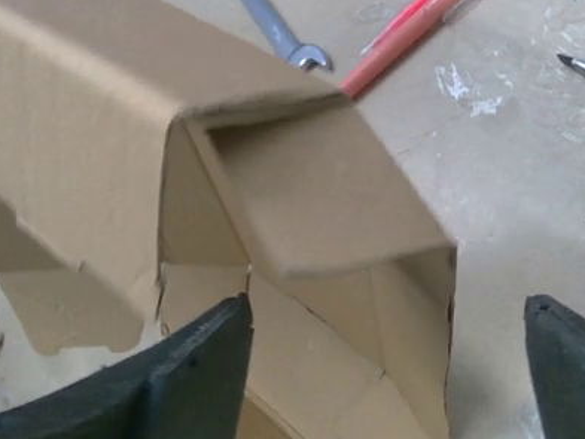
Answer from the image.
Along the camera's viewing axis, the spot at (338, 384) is 303mm out.
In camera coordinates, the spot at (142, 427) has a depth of 88mm.
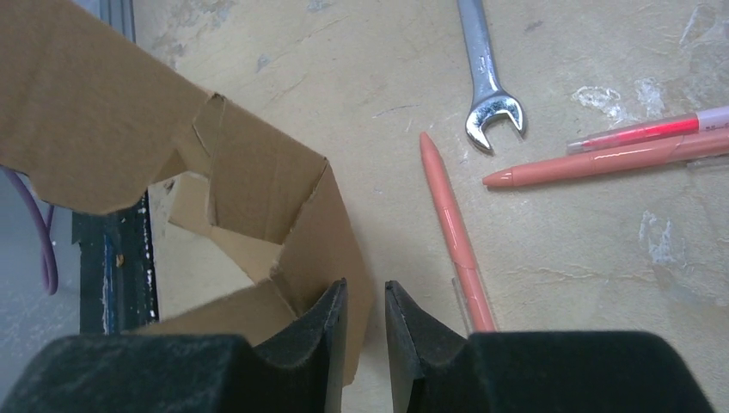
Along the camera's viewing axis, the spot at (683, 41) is 183mm out.
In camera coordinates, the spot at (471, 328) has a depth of 200mm.
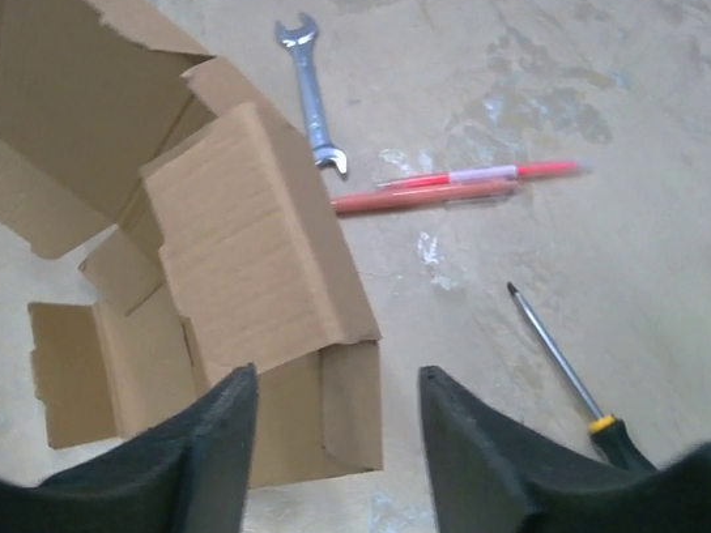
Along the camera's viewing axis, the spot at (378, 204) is 403mm out.
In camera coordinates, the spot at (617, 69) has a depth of 449mm.
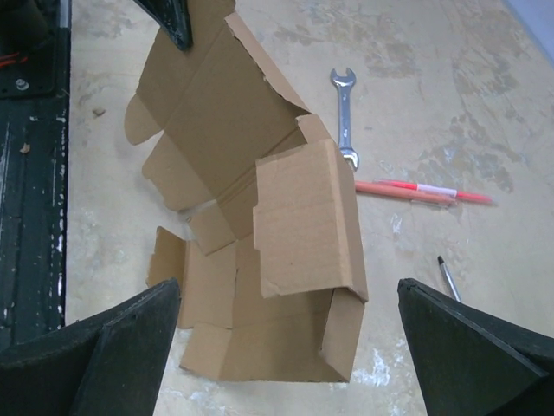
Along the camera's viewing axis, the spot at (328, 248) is 195mm out.
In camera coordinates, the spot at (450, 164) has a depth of 469mm.
